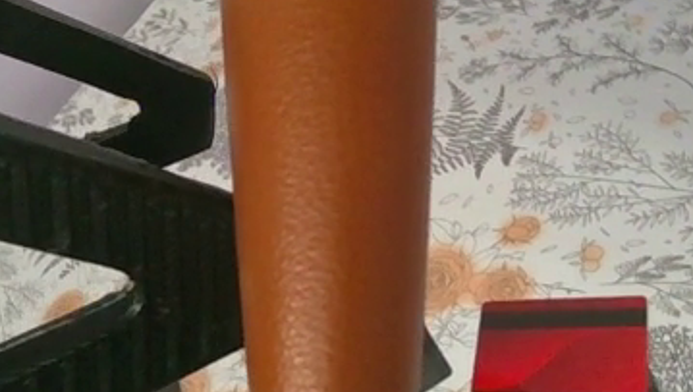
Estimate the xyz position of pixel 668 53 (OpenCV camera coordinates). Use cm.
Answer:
(19.7, -8.8, 50.7)

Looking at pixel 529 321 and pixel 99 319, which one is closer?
pixel 99 319

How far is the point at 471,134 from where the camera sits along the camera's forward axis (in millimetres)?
537

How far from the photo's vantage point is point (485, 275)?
468 mm

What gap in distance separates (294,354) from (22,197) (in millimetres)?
34

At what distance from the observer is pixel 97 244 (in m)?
0.084

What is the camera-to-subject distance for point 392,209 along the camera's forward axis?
62 mm

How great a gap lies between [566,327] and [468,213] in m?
0.100

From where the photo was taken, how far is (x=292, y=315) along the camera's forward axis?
6.2 cm

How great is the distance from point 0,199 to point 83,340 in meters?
0.017

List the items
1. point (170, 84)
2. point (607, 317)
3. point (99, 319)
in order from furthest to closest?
point (607, 317), point (170, 84), point (99, 319)

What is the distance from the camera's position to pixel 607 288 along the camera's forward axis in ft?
1.411

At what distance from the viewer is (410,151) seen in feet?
0.204

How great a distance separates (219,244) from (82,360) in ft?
0.060

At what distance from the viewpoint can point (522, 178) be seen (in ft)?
1.631

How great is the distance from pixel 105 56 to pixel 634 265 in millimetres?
343

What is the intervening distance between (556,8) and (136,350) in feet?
1.759

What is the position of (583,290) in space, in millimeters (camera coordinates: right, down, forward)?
(123, 48, 435)

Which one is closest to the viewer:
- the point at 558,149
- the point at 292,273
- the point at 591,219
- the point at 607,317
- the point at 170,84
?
the point at 292,273

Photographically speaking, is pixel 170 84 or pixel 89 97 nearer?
pixel 170 84

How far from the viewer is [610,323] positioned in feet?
1.369

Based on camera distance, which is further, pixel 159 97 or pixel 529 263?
pixel 529 263

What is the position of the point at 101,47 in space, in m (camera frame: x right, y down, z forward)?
(-0.047, -0.028, 0.155)
